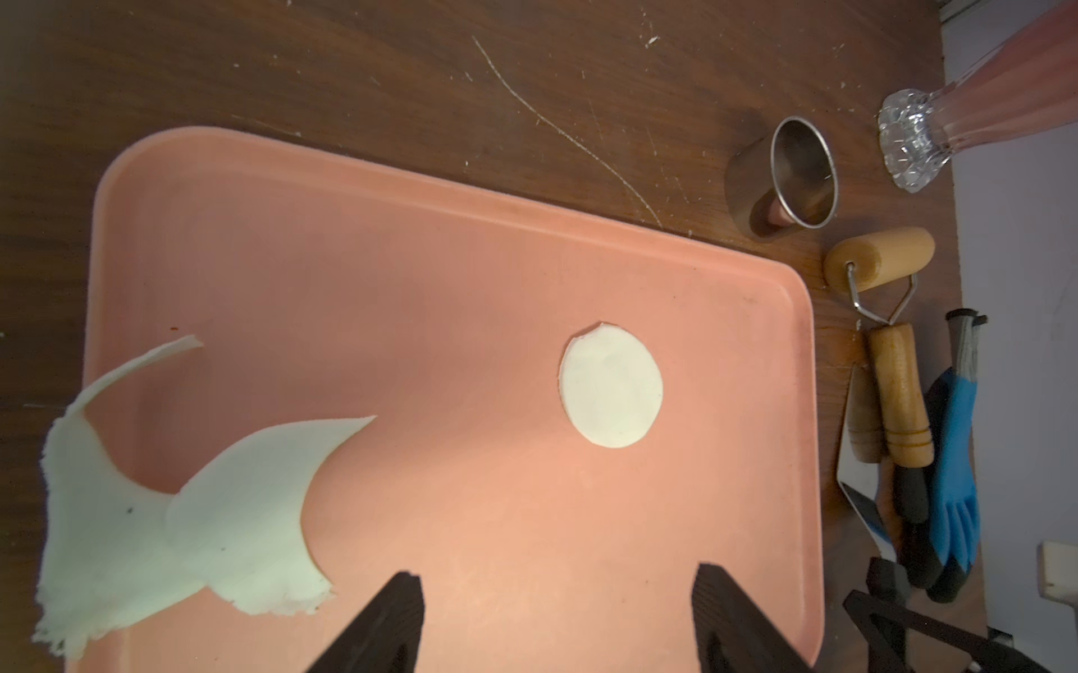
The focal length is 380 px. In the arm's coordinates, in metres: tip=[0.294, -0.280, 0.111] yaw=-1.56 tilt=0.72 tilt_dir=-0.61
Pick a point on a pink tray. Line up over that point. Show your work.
Pink tray: at (368, 288)
Going straight down, the gripper lands at: (450, 493)
Offset right in the picture ≈ -0.038 m
Offset up in the picture ≈ 0.086 m
Picture right, in the arm's axes = (cos(yaw), sin(yaw)) = (cos(-1.56), sin(-1.56)) = (0.011, -1.000)
Picture up, in the arm's axes = (-sin(yaw), cos(yaw)) = (1.000, 0.011)
Move = offset right * picture right + offset up * picture up = -0.038 * (0.011, -1.000) + 0.086 * (1.000, 0.011) = (0.086, 0.039) m
Goal = tip + move = (0.294, -0.280) + (0.086, 0.039) = (0.380, -0.241) m
Distance to move = sqrt(0.086^2 + 0.039^2) = 0.094 m
Lined up before the move (within 0.02 m)? 0.094 >= 0.02, so no
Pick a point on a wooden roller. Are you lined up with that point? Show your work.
Wooden roller: at (889, 256)
Going straight down, the gripper lands at: (450, 493)
Offset right in the picture ≈ 0.324 m
Offset up in the picture ≈ 0.142 m
Picture right, in the arm's axes = (cos(yaw), sin(yaw)) = (cos(-1.56), sin(-1.56)) = (0.011, -1.000)
Picture up, in the arm's axes = (-sin(yaw), cos(yaw)) = (1.000, 0.011)
Move = offset right * picture right + offset up * picture up = 0.324 * (0.011, -1.000) + 0.142 * (1.000, 0.011) = (0.146, -0.322) m
Goal = tip + move = (0.294, -0.280) + (0.146, -0.322) = (0.440, -0.602) m
Distance to move = sqrt(0.146^2 + (-0.322)^2) = 0.354 m
Lined up (within 0.02 m)? 0.354 >= 0.02, so no
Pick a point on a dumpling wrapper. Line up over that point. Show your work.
Dumpling wrapper: at (612, 379)
Going straight down, the gripper lands at: (450, 493)
Offset right in the picture ≈ 0.091 m
Offset up in the picture ≈ 0.050 m
Picture right, in the arm's axes = (cos(yaw), sin(yaw)) = (cos(-1.56), sin(-1.56)) = (0.011, -1.000)
Picture up, in the arm's axes = (-sin(yaw), cos(yaw)) = (1.000, 0.011)
Move = offset right * picture right + offset up * picture up = 0.091 * (0.011, -1.000) + 0.050 * (1.000, 0.011) = (0.051, -0.090) m
Goal = tip + move = (0.294, -0.280) + (0.051, -0.090) = (0.345, -0.370) m
Distance to move = sqrt(0.051^2 + (-0.090)^2) = 0.103 m
Lined up before the move (within 0.02 m)? 0.103 >= 0.02, so no
